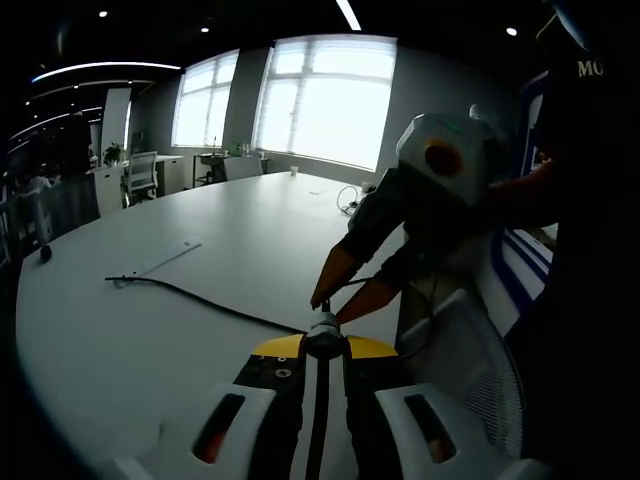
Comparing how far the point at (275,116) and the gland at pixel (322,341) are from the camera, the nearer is the gland at pixel (322,341).
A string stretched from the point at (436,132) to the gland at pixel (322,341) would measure 0.142 m.
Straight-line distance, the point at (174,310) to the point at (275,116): 2.917 m.
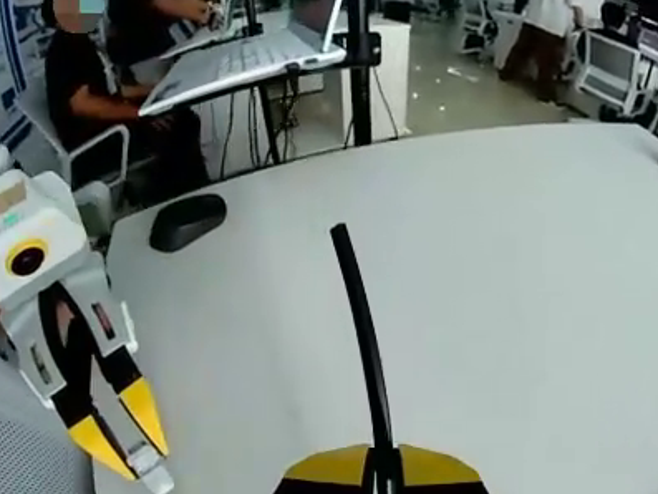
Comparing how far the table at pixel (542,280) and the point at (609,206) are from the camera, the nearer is the table at pixel (542,280).
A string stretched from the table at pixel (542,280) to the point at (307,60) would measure 0.357 m.
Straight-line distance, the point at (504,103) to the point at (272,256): 2.911 m.
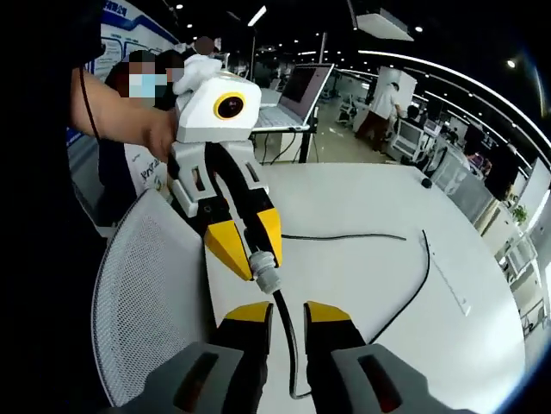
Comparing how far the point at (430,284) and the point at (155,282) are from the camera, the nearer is the point at (155,282).
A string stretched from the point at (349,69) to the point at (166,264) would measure 6.306 m.
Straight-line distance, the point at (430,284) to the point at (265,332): 0.498 m.
